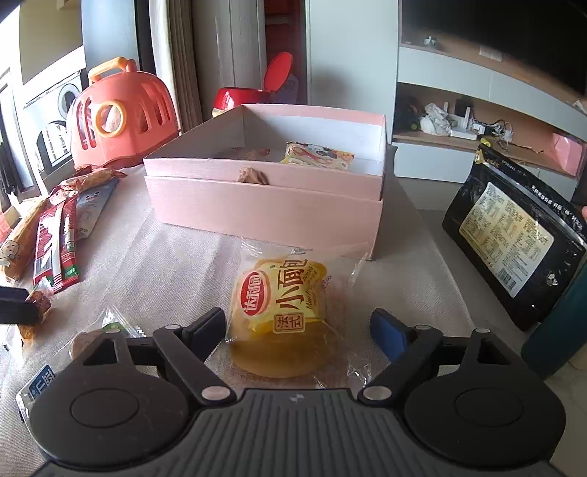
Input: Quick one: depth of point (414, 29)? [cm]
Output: 101.8 cm
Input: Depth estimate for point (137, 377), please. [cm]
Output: 5.5 cm
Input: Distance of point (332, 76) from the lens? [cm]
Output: 117.1 cm
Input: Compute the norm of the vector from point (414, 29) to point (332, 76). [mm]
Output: 571 mm
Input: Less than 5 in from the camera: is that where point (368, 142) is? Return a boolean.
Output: false
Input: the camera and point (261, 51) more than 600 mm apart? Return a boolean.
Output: true
